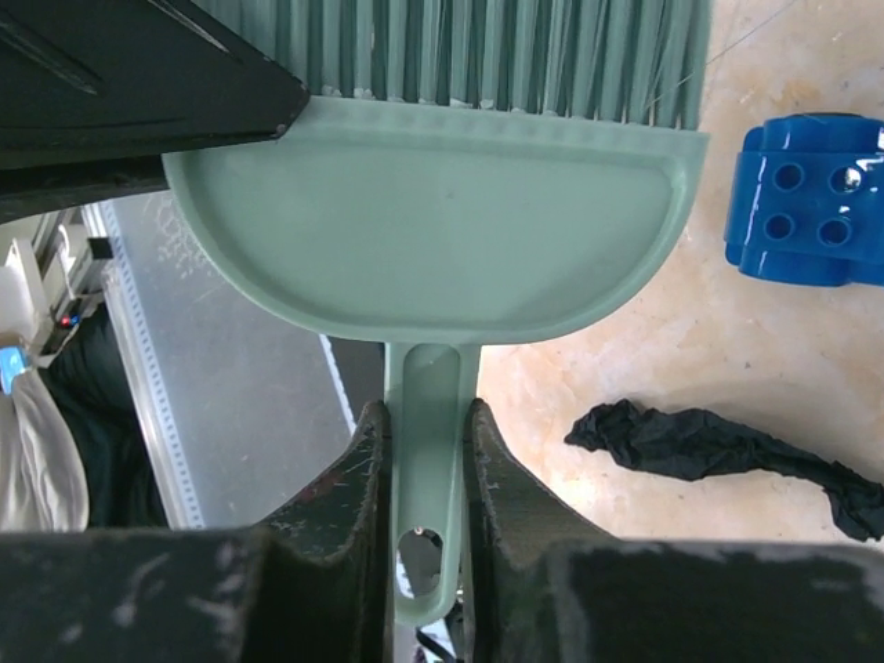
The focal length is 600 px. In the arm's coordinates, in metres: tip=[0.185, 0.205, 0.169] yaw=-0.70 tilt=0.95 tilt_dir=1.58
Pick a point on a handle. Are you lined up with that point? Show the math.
Handle: at (431, 372)
Where the gripper would land if lowered vertically: (434, 418)
Offset right in the image ≈ 0.003 m
Offset up in the image ≈ 0.013 m
Image right, in the arm's axes = (cos(yaw), sin(yaw)) = (cos(-0.70), sin(-0.70)) = (0.765, -0.644)
Image up, in the arm's axes = (-sin(yaw), cos(yaw)) = (0.644, 0.765)
Move = offset right × image right + offset up × image up = 0.003 × (0.765, -0.644) + 0.013 × (0.644, 0.765) = (0.011, 0.008) m
Goal = tip + move = (0.185, 0.205) + (0.011, 0.008) = (0.196, 0.213) m
Distance to move = √(0.011² + 0.008²) = 0.014 m
Lined up (within 0.02 m)? 0.014 < 0.02, so yes
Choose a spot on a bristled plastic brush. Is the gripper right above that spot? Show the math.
Bristled plastic brush: at (452, 220)
Where the gripper would land if lowered vertically: (434, 418)
Offset right in the image ≈ 0.014 m
Offset up in the image ≈ 0.048 m
Image right, in the arm's axes = (cos(yaw), sin(yaw)) = (cos(-0.70), sin(-0.70)) = (0.765, -0.644)
Image up, in the arm's axes = (-sin(yaw), cos(yaw)) = (0.644, 0.765)
Move = offset right × image right + offset up × image up = 0.014 × (0.765, -0.644) + 0.048 × (0.644, 0.765) = (0.042, 0.028) m
Goal = tip + move = (0.185, 0.205) + (0.042, 0.028) = (0.227, 0.233) m
Distance to move = √(0.042² + 0.028²) = 0.050 m
Lined up (within 0.02 m)? 0.050 ≥ 0.02, so no
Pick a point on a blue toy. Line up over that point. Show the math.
Blue toy: at (875, 203)
Where the gripper would land if lowered vertically: (434, 418)
Offset right in the image ≈ 0.071 m
Offset up in the image ≈ 0.054 m
Image right, in the arm's axes = (cos(yaw), sin(yaw)) = (cos(-0.70), sin(-0.70)) = (0.765, -0.644)
Image up, in the arm's axes = (-sin(yaw), cos(yaw)) = (0.644, 0.765)
Move = offset right × image right + offset up × image up = 0.071 × (0.765, -0.644) + 0.054 × (0.644, 0.765) = (0.089, -0.004) m
Goal = tip + move = (0.185, 0.205) + (0.089, -0.004) = (0.274, 0.201) m
Distance to move = √(0.089² + (-0.004)²) = 0.089 m
Lined up already (within 0.02 m)? 0.089 ≥ 0.02, so no
